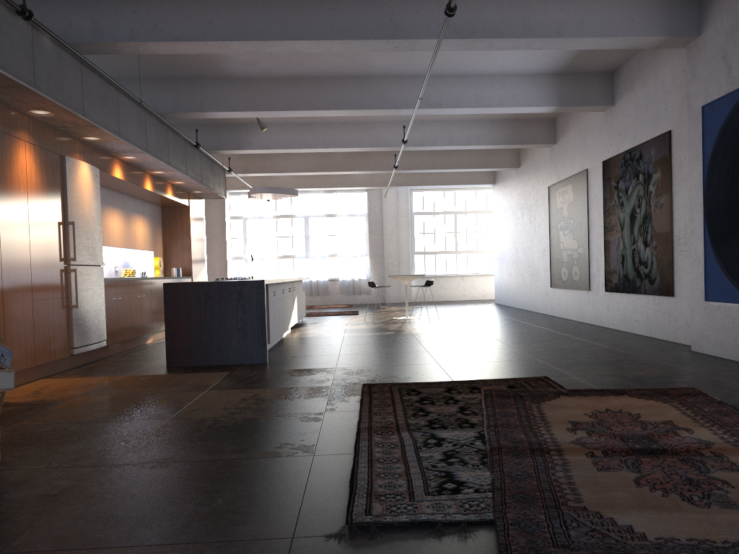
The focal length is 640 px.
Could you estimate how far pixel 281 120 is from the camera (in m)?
12.2

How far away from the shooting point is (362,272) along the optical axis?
68.8 ft

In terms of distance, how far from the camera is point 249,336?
7325mm

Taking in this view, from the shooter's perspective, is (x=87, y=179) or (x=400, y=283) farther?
(x=400, y=283)

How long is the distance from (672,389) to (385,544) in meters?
3.41

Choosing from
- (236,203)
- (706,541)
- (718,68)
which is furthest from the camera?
(236,203)

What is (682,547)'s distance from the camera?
219 centimetres

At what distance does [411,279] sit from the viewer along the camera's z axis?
45.0 feet

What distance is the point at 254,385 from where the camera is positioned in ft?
19.3

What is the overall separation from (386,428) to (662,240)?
5872 mm

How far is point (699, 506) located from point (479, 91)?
8163 mm

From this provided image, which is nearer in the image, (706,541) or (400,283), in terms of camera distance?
(706,541)

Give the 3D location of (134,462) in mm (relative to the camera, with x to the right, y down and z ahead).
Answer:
(-1439, 940, 3512)

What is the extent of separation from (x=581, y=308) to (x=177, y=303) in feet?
23.8

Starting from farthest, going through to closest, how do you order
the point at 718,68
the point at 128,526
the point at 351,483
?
the point at 718,68
the point at 351,483
the point at 128,526

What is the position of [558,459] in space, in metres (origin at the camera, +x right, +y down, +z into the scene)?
(0.81, 0.85, 3.21)

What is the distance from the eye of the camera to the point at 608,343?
8298 millimetres

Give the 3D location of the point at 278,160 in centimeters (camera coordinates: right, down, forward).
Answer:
(-282, -313, 1531)

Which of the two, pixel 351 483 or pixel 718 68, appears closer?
pixel 351 483

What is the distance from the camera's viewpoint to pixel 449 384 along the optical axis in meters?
5.57

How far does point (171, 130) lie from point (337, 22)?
424 centimetres

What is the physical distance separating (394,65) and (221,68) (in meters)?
2.45

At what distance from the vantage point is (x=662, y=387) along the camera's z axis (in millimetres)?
5075
